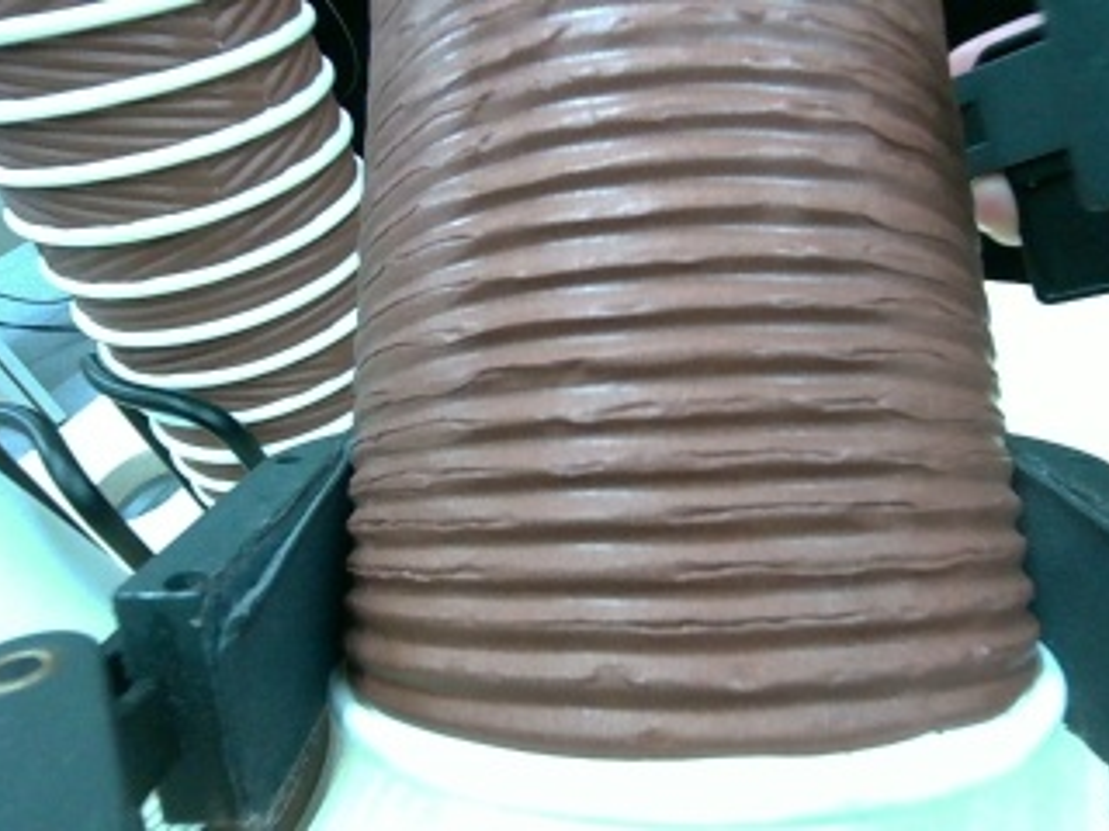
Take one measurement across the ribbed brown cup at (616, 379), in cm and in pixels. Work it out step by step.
True span ≈ 6.5 cm
Edge pixels: (358, 379), (992, 379)
Span in pixels = 992 - 358 = 634 px
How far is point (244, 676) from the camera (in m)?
0.064
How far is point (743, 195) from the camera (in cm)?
6.3
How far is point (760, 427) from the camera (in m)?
0.061
